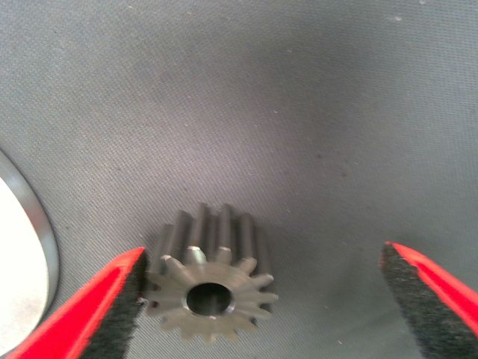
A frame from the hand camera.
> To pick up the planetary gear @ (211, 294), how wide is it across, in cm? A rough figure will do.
Edge to edge, the planetary gear @ (211, 294) spans 3 cm.
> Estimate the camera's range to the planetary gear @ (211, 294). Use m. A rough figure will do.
Relative to the camera, the planetary gear @ (211, 294) sits at a depth of 0.09 m.
